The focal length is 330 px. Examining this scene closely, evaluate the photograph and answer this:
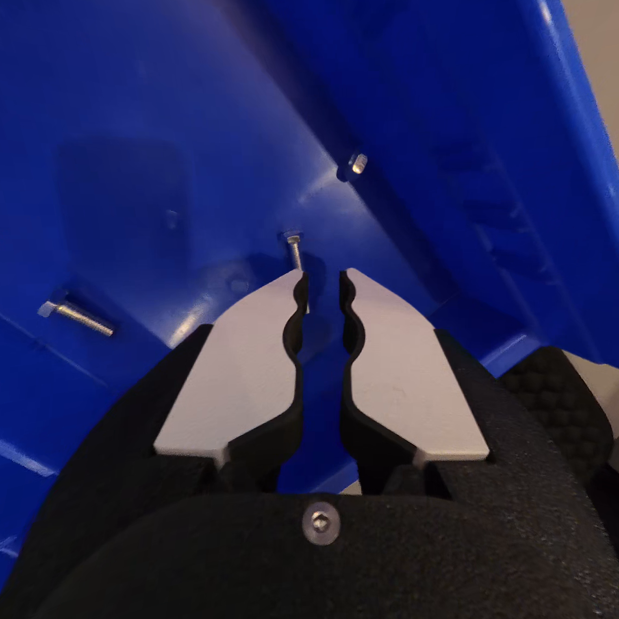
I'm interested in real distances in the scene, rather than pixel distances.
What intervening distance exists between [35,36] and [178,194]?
0.231 ft

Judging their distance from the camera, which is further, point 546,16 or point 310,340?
point 310,340

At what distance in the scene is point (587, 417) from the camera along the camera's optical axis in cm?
21.7

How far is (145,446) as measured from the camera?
0.066m

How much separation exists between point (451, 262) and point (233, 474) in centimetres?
14.7

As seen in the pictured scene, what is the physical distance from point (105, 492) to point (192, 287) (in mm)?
119

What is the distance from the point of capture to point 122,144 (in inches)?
5.50

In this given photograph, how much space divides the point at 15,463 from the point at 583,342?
0.222 m

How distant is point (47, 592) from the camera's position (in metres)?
0.049

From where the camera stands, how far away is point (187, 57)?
0.129 m

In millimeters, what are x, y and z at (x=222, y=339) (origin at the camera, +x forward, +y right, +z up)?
(92, -23, -8)

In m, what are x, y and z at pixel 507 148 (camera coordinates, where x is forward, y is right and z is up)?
(0.079, 0.051, 0.041)

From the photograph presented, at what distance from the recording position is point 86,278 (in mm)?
161

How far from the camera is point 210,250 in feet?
0.531

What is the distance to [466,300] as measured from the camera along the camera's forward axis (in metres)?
0.178

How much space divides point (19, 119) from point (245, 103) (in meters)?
0.089

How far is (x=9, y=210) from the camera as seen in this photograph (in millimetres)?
146

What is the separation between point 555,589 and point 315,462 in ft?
0.471

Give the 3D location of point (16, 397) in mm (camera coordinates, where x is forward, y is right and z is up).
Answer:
(148, -123, -37)
